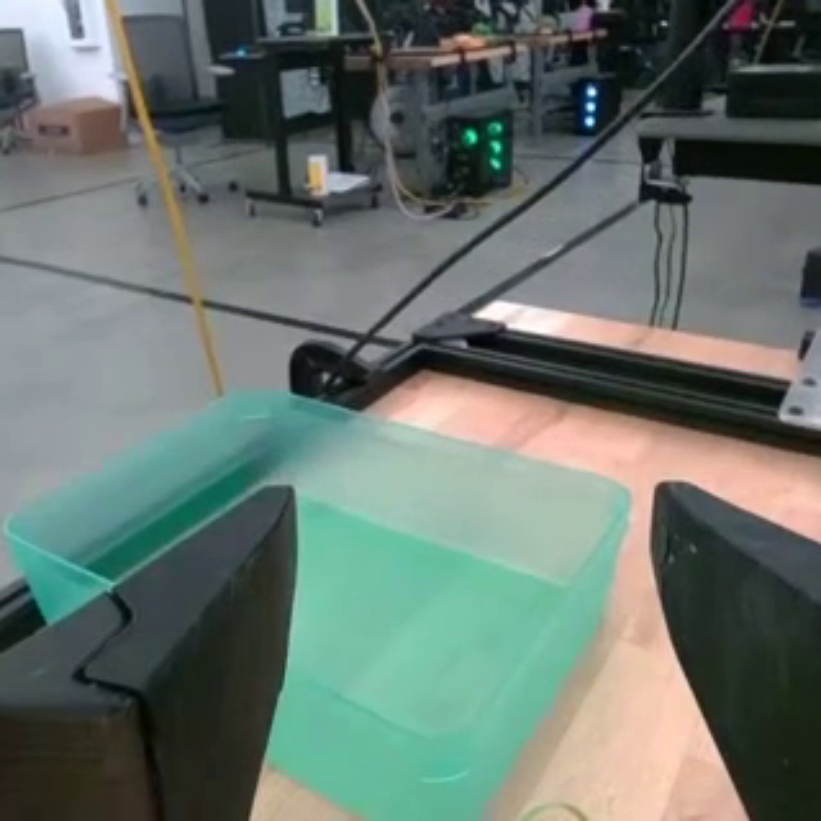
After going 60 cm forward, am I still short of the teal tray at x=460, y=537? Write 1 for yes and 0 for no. 0
